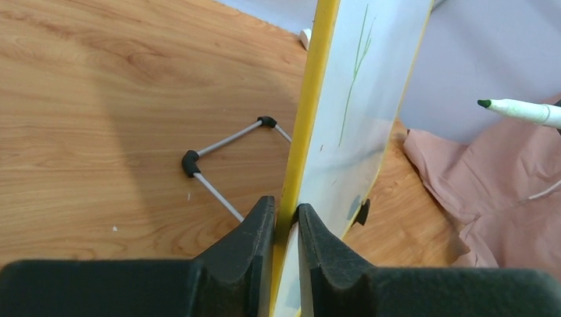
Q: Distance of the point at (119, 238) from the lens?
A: I'd say 8.3 inches.
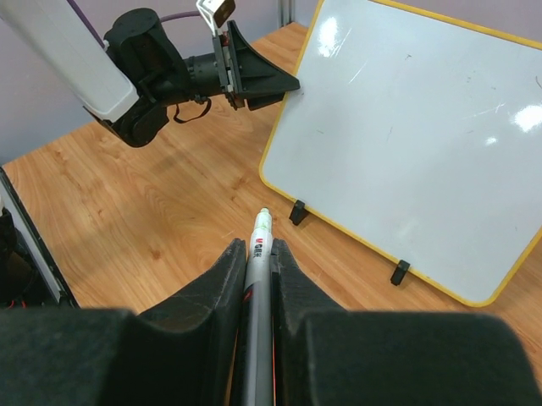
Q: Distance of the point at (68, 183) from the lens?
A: I'd say 23.8 inches.
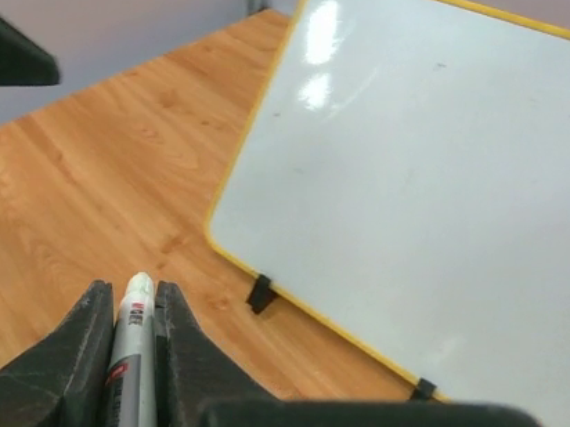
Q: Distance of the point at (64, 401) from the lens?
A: I'd say 2.9 inches.
